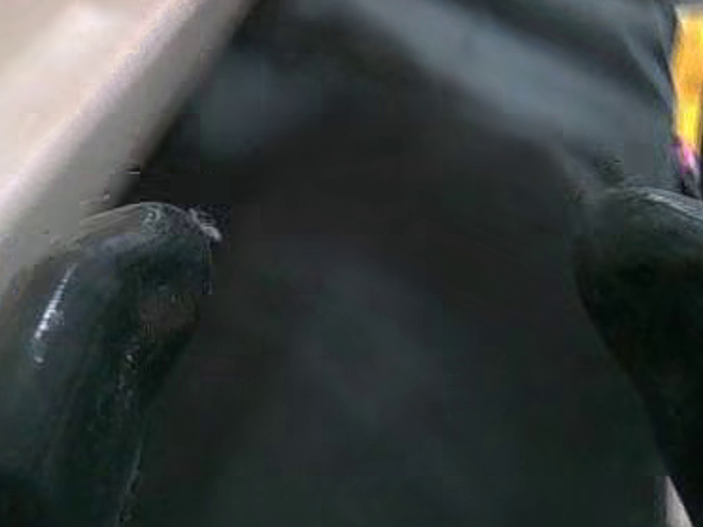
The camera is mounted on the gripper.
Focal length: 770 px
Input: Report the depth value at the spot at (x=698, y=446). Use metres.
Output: The range from the camera to the spot at (x=698, y=446) is 0.078 metres.
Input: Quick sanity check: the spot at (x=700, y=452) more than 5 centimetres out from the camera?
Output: Yep
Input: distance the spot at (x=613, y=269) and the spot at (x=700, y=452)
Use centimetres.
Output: Straight-line distance, the spot at (x=613, y=269) to the spot at (x=700, y=452): 2.2 centimetres.
